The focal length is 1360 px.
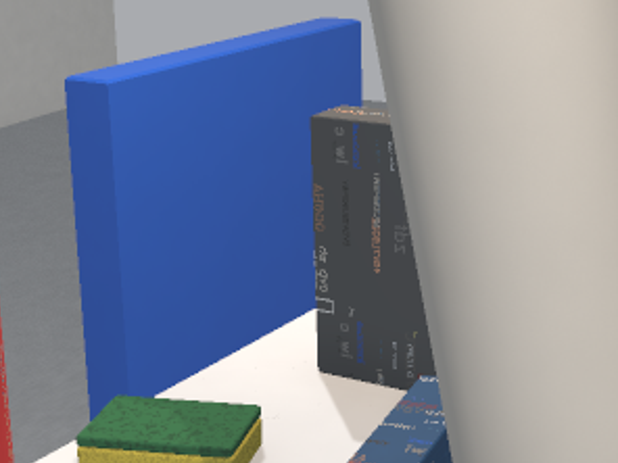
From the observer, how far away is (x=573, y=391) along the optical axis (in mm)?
362

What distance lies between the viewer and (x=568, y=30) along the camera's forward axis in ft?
1.14

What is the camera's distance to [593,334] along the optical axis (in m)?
0.36

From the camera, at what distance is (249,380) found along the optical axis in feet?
2.90

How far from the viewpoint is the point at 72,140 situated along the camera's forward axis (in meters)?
1.74

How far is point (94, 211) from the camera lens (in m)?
1.75

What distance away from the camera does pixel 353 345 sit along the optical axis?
86.9cm

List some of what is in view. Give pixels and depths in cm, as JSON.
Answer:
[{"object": "sponge", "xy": [170, 441], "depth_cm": 74.4}, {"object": "box", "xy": [364, 255], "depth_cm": 84.6}]

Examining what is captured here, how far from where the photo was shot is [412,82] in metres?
0.36
